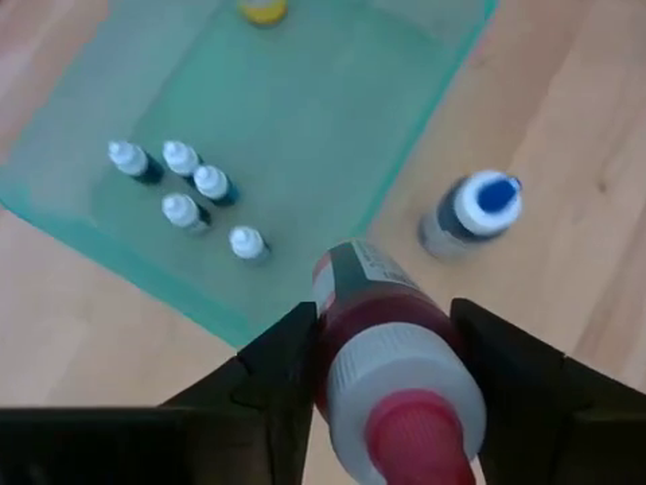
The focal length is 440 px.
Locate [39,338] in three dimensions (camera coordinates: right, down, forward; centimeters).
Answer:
(-18.4, 6.3, 28.7)

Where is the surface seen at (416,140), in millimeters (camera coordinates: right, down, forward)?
(65, -70, 299)

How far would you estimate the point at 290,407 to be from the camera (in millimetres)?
69

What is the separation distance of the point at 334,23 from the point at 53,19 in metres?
0.200

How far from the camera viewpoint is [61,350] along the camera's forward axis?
28.5 centimetres

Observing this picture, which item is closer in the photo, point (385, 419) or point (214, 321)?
point (385, 419)

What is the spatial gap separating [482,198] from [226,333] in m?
0.179

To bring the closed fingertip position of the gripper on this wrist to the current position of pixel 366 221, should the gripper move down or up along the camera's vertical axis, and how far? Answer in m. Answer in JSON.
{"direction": "up", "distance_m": 0.034}

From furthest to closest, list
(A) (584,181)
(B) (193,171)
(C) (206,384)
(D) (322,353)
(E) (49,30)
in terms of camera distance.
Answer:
(E) (49,30)
(A) (584,181)
(B) (193,171)
(D) (322,353)
(C) (206,384)

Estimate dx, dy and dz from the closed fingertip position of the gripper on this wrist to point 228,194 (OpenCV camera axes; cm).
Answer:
(-7.4, -5.0, 16.9)

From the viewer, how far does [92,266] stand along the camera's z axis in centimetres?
29.2

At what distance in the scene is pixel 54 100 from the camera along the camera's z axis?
1.009 ft

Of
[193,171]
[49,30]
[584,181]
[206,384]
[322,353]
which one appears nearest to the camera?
[206,384]

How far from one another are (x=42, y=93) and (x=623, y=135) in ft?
1.336

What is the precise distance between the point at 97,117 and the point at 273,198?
0.444 feet

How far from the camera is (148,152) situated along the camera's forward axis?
301 millimetres

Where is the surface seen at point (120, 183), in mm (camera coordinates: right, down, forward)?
(-137, -40, 299)

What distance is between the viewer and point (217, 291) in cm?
28.8

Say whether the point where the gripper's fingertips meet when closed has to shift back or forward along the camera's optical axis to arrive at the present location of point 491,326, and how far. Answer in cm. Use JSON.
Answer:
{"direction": "back", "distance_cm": 2.3}

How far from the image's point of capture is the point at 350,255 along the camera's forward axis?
135 mm

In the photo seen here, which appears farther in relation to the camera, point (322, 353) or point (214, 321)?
point (214, 321)

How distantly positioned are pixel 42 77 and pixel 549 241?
368mm

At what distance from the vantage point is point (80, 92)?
0.308 metres

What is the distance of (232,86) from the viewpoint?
306 millimetres

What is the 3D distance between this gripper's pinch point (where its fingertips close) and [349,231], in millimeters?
185

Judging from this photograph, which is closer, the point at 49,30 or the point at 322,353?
the point at 322,353

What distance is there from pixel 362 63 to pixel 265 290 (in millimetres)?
171
